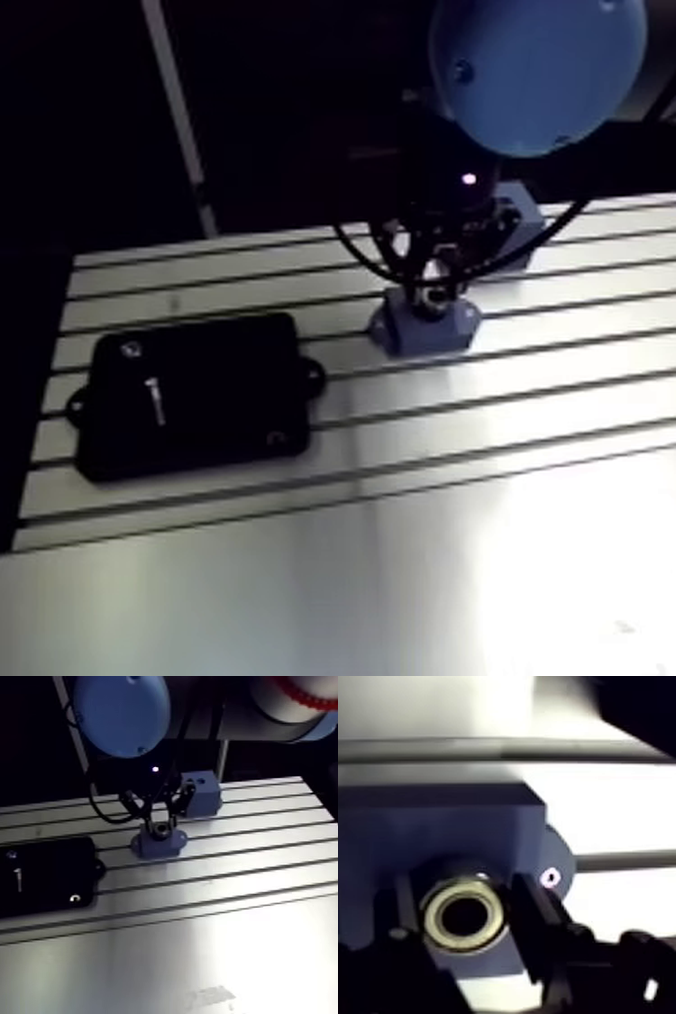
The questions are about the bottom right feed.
(1) Between the blue-grey housing near (x=411, y=839) and point (x=430, y=813), how far is it, in m? Use a full sentence.
Solution: A straight line from point (x=430, y=813) to the blue-grey housing near (x=411, y=839) would be 0.011 m long.
(2) Tell me how far into the scene the bearing near (x=466, y=916) sits, measured from the camera. [m] Use a full sentence.
Solution: From the look of it, the bearing near (x=466, y=916) is 0.183 m from the camera.
(3) Camera-to-blue-grey housing near (x=411, y=839) range, in m? Use a full sentence.
Solution: The depth at the blue-grey housing near (x=411, y=839) is 0.177 m.
